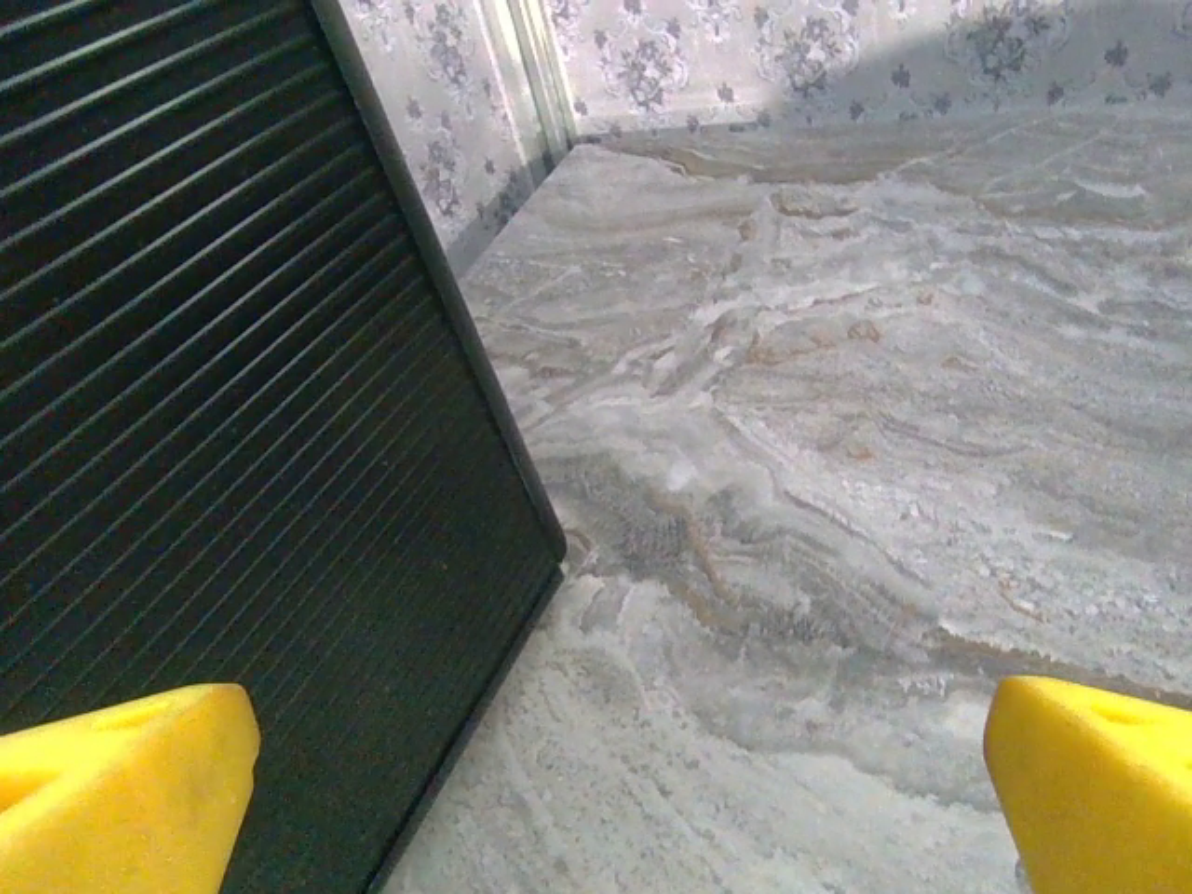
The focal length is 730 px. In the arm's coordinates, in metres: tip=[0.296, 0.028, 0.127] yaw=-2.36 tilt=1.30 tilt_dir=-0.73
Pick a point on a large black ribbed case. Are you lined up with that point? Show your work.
Large black ribbed case: at (224, 371)
Going straight down, the gripper lands: below the image
Gap right in the image ≈ -0.065 m
Gap up in the image ≈ 0.058 m
Image right, in the arm's axes = (cos(yaw), sin(yaw)) = (cos(-2.36), sin(-2.36)) = (-0.710, -0.704)
Image up, in the arm's axes = (-sin(yaw), cos(yaw)) = (0.704, -0.710)
Move = gap right * image right + gap up * image up = -0.065 * (-0.710, -0.704) + 0.058 * (0.704, -0.710) = (0.087, 0.005) m
Goal = tip + move = (0.296, 0.028) + (0.087, 0.005) = (0.383, 0.033) m
Length of the move = sqrt(0.087^2 + 0.005^2) = 0.087 m
Lined up (within 0.02 m)? 0.087 >= 0.02, so no
